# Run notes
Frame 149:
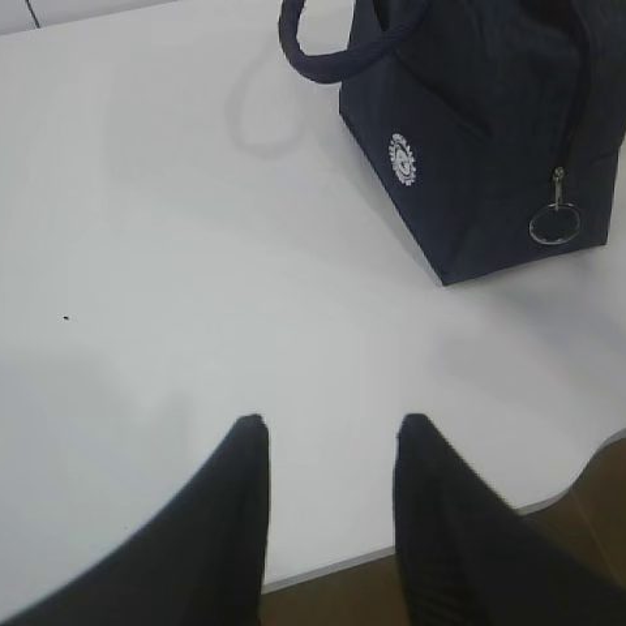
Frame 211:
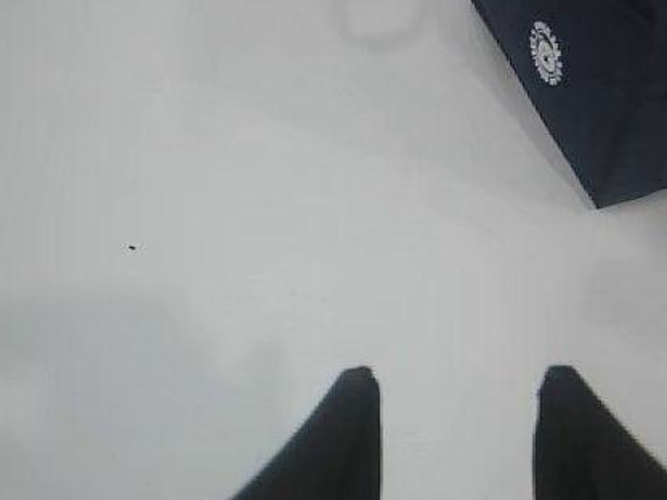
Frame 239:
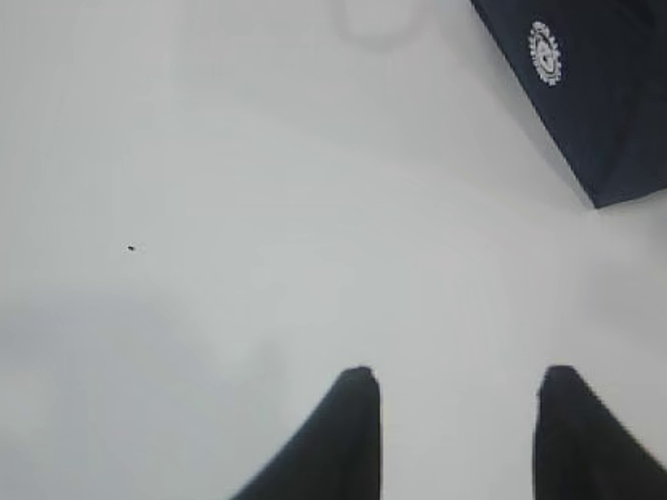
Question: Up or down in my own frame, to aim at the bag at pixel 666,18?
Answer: Up

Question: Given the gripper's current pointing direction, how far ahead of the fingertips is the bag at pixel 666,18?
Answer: 9.8 inches

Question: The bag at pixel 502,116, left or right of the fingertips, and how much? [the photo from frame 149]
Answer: 3.6 inches right

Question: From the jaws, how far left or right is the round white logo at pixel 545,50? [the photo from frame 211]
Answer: 2.1 inches right

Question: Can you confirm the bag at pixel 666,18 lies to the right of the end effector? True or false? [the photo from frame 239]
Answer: True

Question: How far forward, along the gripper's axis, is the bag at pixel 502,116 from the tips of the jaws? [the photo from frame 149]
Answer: 9.7 inches

